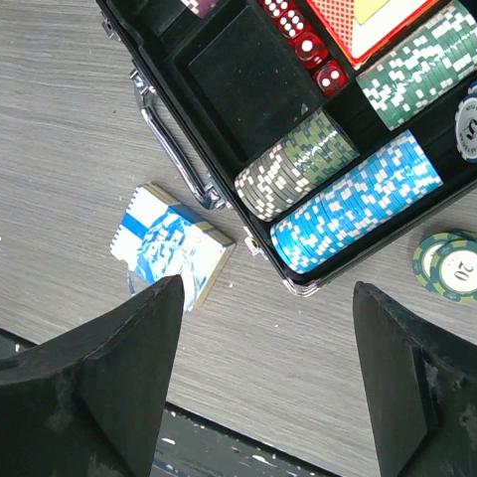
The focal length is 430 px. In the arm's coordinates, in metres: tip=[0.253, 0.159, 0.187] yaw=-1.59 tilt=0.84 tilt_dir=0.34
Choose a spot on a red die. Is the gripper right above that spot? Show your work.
Red die: at (310, 49)
Where the gripper would land: (345, 244)
Offset right in the image ≈ -0.027 m
Offset up in the image ≈ 0.124 m
Image right, in the arm's axes = (cos(yaw), sin(yaw)) = (cos(-1.59), sin(-1.59)) = (-0.019, -1.000)
Image up, in the arm's axes = (-sin(yaw), cos(yaw)) = (1.000, -0.019)
Move = offset right * image right + offset up * image up = -0.027 * (-0.019, -1.000) + 0.124 * (1.000, -0.019) = (0.125, 0.025) m
Target = tip + move = (0.253, 0.159) + (0.125, 0.025) = (0.378, 0.184) m
Length of the move = sqrt(0.125^2 + 0.025^2) = 0.127 m
Lined up (within 0.02 m)? 0.127 >= 0.02, so no
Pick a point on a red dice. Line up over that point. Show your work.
Red dice: at (293, 25)
Where the gripper would land: (345, 244)
Offset right in the image ≈ -0.039 m
Offset up in the image ≈ 0.140 m
Image right, in the arm's axes = (cos(yaw), sin(yaw)) = (cos(-1.59), sin(-1.59)) = (-0.019, -1.000)
Image up, in the arm's axes = (-sin(yaw), cos(yaw)) = (1.000, -0.019)
Move = offset right * image right + offset up * image up = -0.039 * (-0.019, -1.000) + 0.140 * (1.000, -0.019) = (0.141, 0.036) m
Target = tip + move = (0.253, 0.159) + (0.141, 0.036) = (0.394, 0.195) m
Length of the move = sqrt(0.141^2 + 0.036^2) = 0.146 m
Lined up to begin with (within 0.02 m)? 0.146 >= 0.02, so no
